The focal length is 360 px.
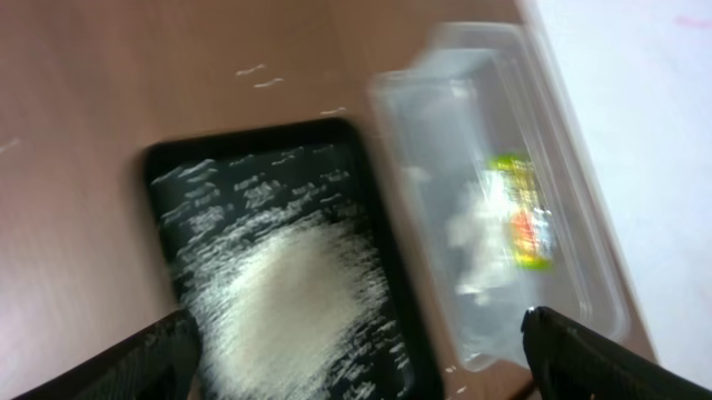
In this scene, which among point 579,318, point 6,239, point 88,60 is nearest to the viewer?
point 6,239

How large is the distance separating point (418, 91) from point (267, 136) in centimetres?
18.6

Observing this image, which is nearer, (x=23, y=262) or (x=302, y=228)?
(x=23, y=262)

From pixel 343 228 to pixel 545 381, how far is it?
25.9 cm

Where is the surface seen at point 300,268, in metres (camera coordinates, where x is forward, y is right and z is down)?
(0.307, -0.049, 0.057)

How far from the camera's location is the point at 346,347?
1.024ft

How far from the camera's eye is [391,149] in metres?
0.378

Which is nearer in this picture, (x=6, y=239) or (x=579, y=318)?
(x=6, y=239)

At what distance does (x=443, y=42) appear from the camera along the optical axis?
322 mm

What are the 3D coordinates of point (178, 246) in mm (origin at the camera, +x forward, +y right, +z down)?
(267, -134, 33)

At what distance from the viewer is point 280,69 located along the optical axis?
1.112ft

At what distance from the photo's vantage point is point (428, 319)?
36.0 cm

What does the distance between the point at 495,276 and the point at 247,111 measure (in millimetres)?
297

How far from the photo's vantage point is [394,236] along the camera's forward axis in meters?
0.360

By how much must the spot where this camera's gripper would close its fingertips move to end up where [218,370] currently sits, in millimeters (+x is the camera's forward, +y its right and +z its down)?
(168, -102, 91)

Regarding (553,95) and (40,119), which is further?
(553,95)

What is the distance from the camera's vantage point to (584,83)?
0.518 metres

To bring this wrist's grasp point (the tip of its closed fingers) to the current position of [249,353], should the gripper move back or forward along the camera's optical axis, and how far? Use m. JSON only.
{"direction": "forward", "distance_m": 0.179}

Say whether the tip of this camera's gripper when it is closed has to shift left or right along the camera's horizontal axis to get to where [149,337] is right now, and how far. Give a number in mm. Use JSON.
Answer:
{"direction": "left", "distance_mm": 44}

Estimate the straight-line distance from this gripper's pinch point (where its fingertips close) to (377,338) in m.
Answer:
0.251

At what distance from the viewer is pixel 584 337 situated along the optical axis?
0.072 metres

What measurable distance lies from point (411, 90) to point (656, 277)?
0.456 metres

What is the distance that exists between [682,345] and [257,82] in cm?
67.1

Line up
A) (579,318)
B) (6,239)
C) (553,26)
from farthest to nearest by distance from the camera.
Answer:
1. (553,26)
2. (579,318)
3. (6,239)

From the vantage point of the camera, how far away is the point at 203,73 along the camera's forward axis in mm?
303

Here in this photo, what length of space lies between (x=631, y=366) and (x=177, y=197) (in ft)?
0.926

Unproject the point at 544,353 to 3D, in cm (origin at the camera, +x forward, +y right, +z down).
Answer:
(8.1, 4.2, 3.4)
